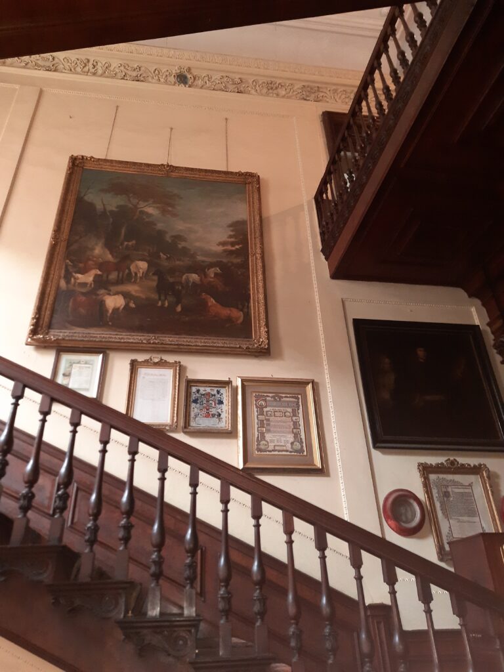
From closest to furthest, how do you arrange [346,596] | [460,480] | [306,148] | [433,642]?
[433,642] → [346,596] → [460,480] → [306,148]

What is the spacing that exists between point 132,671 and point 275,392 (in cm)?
249

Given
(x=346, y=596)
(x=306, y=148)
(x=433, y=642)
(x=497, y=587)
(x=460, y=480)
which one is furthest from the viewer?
(x=306, y=148)

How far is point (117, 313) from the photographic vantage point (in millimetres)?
4641

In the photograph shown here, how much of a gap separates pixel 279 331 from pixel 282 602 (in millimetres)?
2319

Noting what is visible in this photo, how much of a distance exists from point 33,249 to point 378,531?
405cm

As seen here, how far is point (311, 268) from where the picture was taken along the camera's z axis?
5289mm

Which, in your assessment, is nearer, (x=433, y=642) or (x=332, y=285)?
(x=433, y=642)

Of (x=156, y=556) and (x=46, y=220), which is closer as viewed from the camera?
(x=156, y=556)

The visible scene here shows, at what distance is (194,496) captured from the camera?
261 centimetres

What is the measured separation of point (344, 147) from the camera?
511 centimetres

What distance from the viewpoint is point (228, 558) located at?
2473mm

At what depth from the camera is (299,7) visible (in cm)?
216

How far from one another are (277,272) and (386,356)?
1.39 metres

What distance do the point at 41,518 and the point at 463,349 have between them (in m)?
3.99

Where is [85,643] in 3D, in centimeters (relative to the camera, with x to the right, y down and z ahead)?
(-78, 143, 236)

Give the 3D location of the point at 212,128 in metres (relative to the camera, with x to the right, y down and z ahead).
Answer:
(-0.49, -2.60, 6.34)

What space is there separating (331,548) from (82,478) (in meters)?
1.93

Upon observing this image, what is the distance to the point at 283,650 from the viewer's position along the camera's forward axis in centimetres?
323

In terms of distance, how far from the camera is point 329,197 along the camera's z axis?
5676 millimetres

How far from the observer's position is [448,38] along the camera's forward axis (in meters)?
3.34

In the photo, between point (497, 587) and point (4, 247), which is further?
point (4, 247)

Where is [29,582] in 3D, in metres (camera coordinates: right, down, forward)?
(-1.07, 1.19, 2.44)
